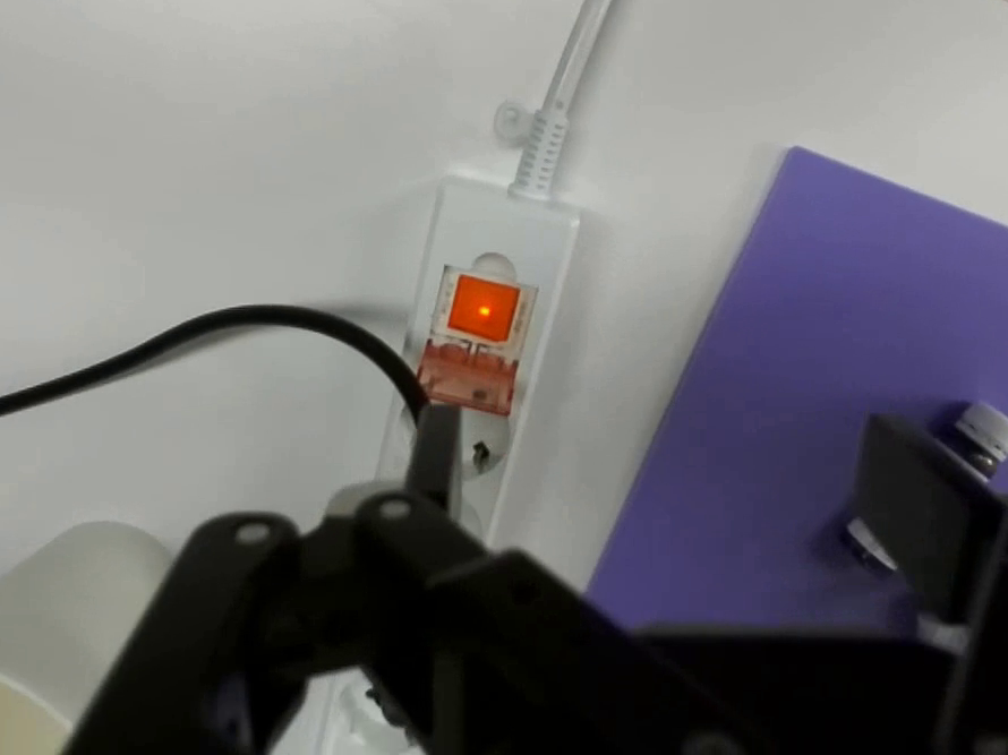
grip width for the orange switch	2.2 cm
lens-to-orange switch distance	29.0 cm
